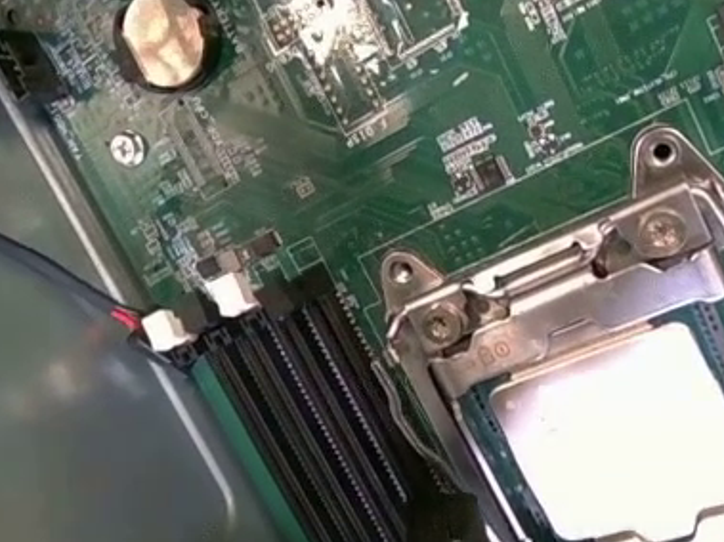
Operator: Depth reading at pixel <638, 262>? (Unit: meters) Reply in plain English.
Robot: Somewhere near 0.139 m.
Operator: Between pixel <128, 125> and pixel <409, 75>, which is further from where the shot was taken? Reply in plain English.
Robot: Pixel <128, 125>, it's more distant.
Operator: what depth is pixel <23, 369> at
(Unit: meters) Reply in plain English.
Robot: About 0.153 m.
Operator: how far is it pixel <638, 262> to pixel <23, 369>
(Unit: meters) Reply in plain English.
Robot: I'd say 0.123 m.
Operator: Compute the depth of pixel <421, 432> in camera coordinates. (Unit: meters) Reply in plain English.
Robot: It's 0.169 m away.
Operator: Distance of pixel <128, 125> relative to pixel <331, 10>? (Unit: meters) Reply in plain English.
Robot: My estimate is 0.056 m.
